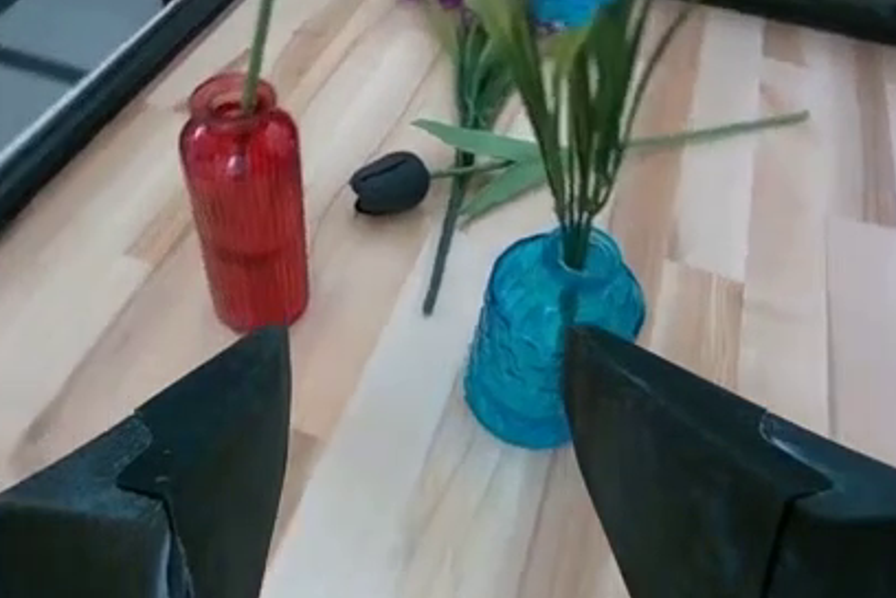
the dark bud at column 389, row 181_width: 4.5 cm
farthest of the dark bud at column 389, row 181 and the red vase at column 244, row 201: the dark bud
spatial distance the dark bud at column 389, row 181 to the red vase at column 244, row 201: 12.8 cm
